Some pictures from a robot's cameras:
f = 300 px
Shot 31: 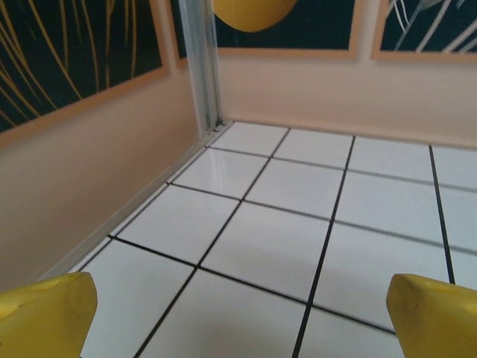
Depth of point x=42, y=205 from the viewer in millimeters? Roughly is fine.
304
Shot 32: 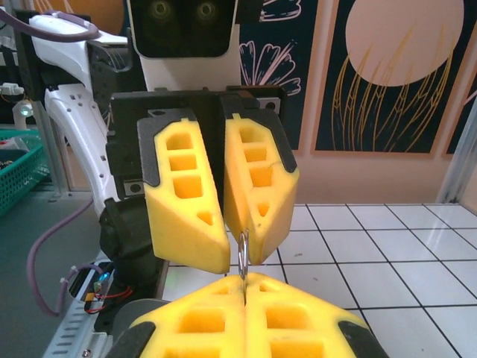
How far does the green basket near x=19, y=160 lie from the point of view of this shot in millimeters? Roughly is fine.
624
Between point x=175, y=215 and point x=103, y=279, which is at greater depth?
point x=103, y=279
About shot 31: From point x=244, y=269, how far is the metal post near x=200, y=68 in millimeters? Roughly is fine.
381
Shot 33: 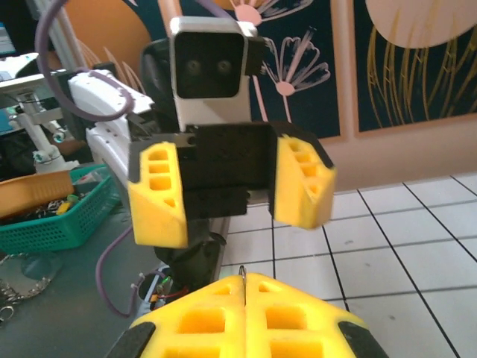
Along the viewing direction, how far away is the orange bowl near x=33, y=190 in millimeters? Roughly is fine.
681
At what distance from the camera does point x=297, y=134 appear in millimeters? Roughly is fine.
190
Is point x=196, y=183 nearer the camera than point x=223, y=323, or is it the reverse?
point x=223, y=323
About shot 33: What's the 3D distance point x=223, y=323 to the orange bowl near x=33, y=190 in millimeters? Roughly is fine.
774
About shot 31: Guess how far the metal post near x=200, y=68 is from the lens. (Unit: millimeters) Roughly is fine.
512
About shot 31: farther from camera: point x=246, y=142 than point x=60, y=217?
yes
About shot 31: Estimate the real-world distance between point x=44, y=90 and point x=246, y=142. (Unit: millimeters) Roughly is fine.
264
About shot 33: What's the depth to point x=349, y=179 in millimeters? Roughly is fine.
742
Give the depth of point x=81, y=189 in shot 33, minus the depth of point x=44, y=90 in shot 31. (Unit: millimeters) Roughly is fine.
542
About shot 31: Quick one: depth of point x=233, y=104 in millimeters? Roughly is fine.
558
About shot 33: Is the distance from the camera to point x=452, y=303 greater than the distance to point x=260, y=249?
no
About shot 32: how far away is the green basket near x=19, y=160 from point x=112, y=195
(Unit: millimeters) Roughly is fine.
381
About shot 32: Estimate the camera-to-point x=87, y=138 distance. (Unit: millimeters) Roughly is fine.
408
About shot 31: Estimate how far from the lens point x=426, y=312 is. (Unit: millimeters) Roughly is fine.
77
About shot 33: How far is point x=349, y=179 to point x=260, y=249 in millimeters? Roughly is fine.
327
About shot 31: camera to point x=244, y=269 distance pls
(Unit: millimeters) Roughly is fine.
256
